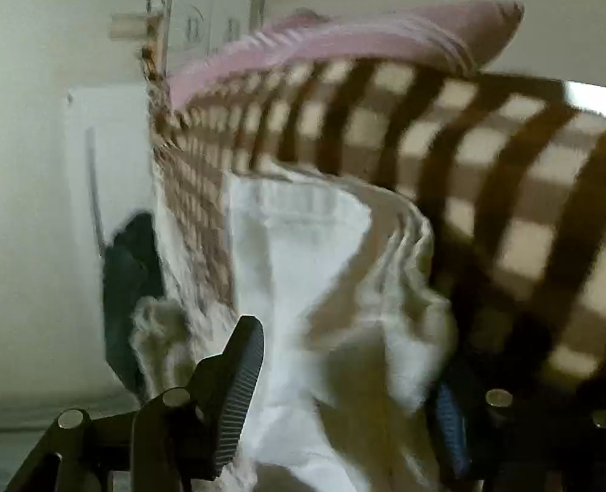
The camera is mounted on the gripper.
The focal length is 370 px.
The spot at (245, 366) and the spot at (167, 45): which is further from the camera? Return JSON.
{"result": "spot at (167, 45)"}

The spot at (398, 427) and the spot at (93, 22): which is further from the camera? Return JSON.
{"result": "spot at (93, 22)"}

The spot at (151, 451) and the spot at (88, 17): which is further from the camera? Return JSON.
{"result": "spot at (88, 17)"}

Checking: how far is the spot at (120, 243) from my camera right now? Give it in feet. Return JSON.
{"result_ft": 5.2}

Q: distance between the spot at (88, 17) and the spot at (120, 243)? Give it in feet. Return JSON.
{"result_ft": 3.7}

The spot at (93, 22) from the spot at (245, 366), distance? Give it in feet. Return JSON.
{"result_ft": 6.2}

If you stretched a string from the spot at (151, 451) straight to the spot at (398, 427), how long would it be? Give it in feet. Return JSON.
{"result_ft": 0.2}

